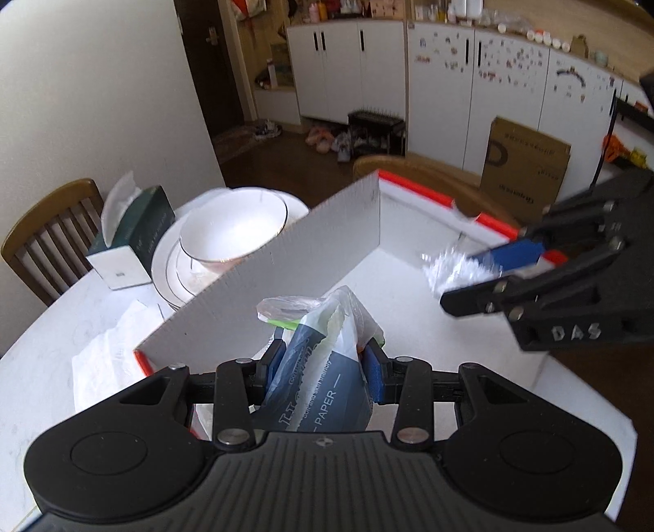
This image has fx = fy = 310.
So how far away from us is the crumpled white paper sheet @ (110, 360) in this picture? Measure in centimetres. Looking through the camera, the crumpled white paper sheet @ (110, 360) is about 29.1 cm away.
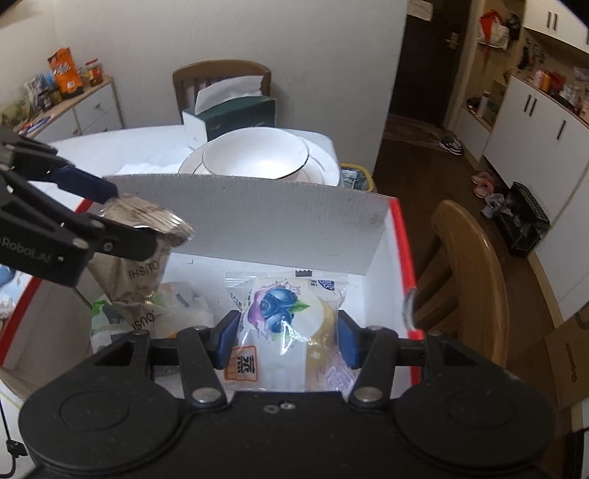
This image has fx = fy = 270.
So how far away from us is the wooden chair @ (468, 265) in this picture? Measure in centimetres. Looking through the camera, the wooden chair @ (468, 265) is about 30.5 cm away.
